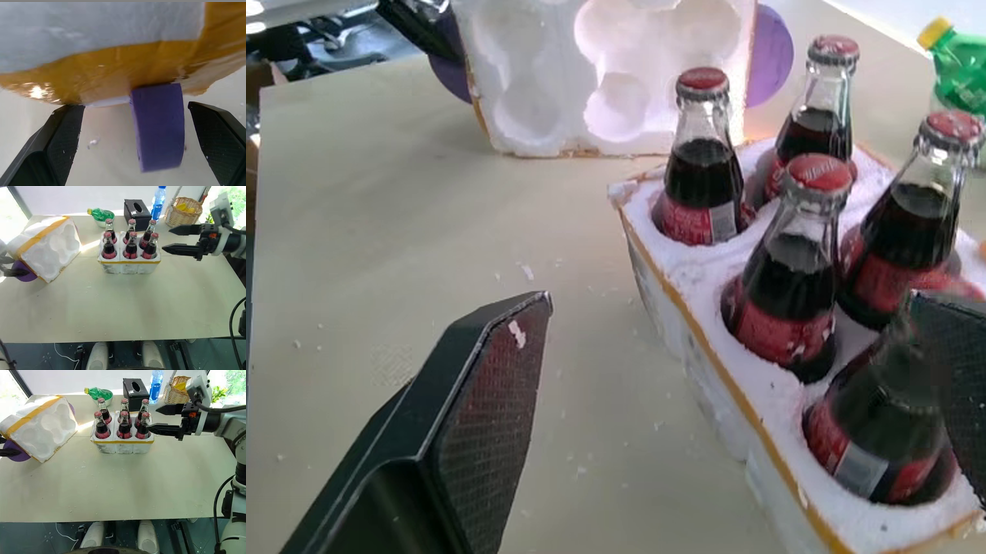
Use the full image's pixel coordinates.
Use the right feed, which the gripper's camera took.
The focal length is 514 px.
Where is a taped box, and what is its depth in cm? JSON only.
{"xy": [602, 57], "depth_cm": 44.1}
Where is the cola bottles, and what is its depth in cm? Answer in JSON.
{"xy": [785, 290], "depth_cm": 21.9}
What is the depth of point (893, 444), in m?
0.17
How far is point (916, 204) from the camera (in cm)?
22.9
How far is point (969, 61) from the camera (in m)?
0.48
